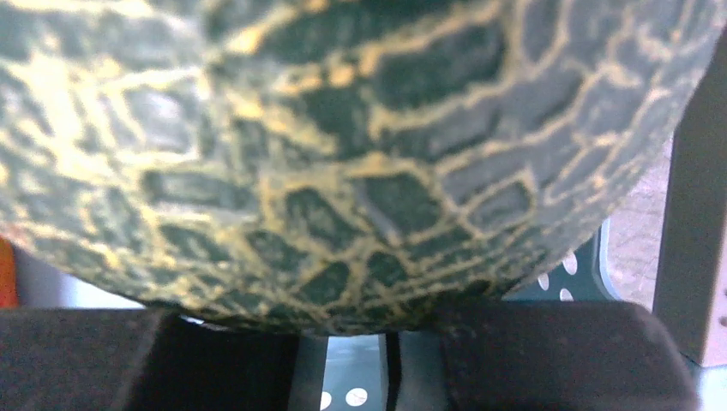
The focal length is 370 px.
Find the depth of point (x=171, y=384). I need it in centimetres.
That's 3.6 centimetres.

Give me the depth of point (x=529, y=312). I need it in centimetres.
Approximately 3.3 centimetres.

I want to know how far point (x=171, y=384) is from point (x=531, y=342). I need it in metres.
roughly 0.034 metres

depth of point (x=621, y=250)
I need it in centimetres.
About 15.9 centimetres from the camera.

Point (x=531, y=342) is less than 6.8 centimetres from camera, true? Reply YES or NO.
YES

